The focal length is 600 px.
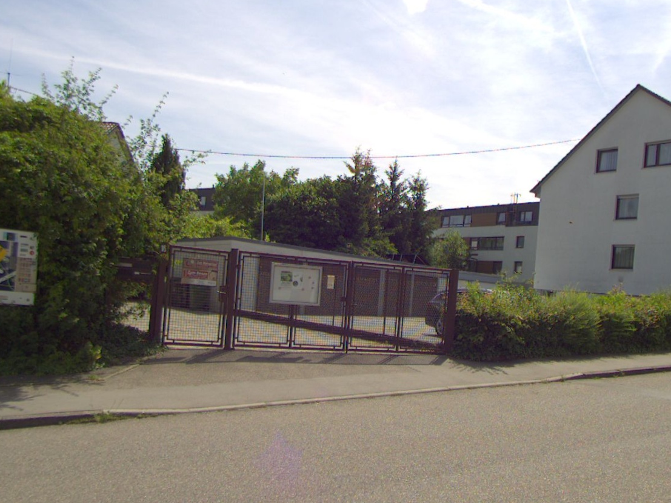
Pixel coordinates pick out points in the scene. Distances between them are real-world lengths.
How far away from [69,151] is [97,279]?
1904 mm

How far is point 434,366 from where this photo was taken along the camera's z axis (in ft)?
33.5

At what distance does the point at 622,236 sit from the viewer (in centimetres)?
3253

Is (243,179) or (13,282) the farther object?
(243,179)

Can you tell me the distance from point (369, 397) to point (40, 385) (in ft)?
14.2

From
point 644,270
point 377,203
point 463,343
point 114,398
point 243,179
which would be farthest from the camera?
point 243,179

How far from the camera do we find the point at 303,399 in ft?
26.1

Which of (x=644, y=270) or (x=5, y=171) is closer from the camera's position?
(x=5, y=171)

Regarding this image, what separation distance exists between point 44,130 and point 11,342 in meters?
2.92

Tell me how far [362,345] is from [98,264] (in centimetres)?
517

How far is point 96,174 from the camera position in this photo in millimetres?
9331

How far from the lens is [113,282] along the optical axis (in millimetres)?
10110

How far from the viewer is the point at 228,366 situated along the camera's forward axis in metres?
9.15

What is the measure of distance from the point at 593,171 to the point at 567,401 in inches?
1159

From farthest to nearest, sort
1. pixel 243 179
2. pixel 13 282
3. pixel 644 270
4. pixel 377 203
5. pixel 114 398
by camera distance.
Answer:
pixel 243 179, pixel 377 203, pixel 644 270, pixel 13 282, pixel 114 398

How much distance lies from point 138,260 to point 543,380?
22.6ft

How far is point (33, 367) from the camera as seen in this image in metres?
8.34

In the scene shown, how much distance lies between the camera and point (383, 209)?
124ft

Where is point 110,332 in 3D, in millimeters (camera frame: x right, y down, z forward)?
(-3634, 1262, 9655)

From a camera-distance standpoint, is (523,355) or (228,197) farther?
(228,197)

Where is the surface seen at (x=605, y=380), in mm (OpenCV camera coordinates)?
(4520, 2076, 9796)

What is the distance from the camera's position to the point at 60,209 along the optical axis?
838 centimetres

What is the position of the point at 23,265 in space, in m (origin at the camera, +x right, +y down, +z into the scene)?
(-4.46, 0.20, 8.63)
